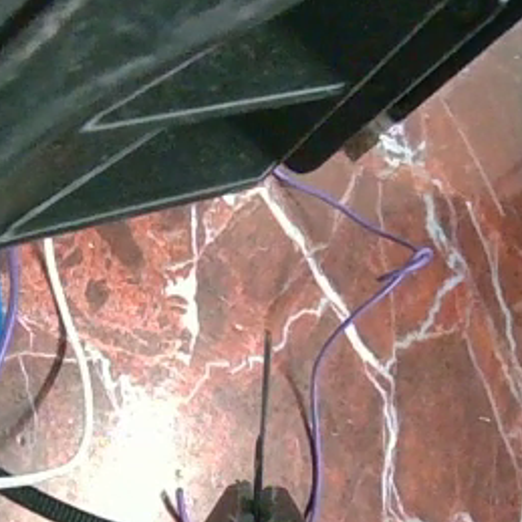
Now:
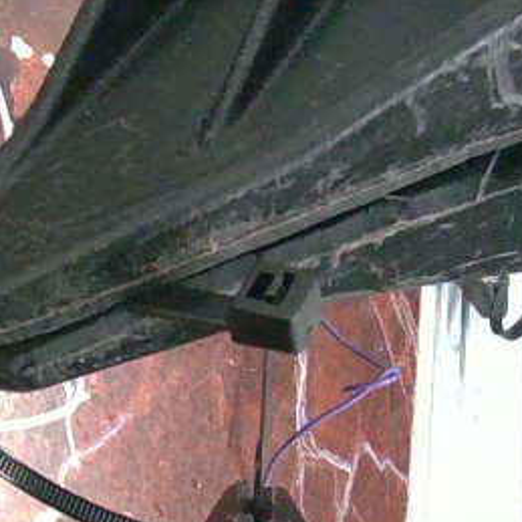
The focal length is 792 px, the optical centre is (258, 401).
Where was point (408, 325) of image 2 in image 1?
out of view
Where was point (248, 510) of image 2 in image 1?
on the gripper
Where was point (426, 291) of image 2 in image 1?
out of view
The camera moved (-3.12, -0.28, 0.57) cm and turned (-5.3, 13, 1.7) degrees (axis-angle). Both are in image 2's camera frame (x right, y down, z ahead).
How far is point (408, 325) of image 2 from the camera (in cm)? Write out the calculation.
Same point in image 1: out of view, so can't triangulate
Depth by eye ≈ 34.6 cm
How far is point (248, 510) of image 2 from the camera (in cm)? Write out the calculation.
Same point in image 1: it moves with the camera, so can't triangulate
Depth by eye ≈ 13.0 cm
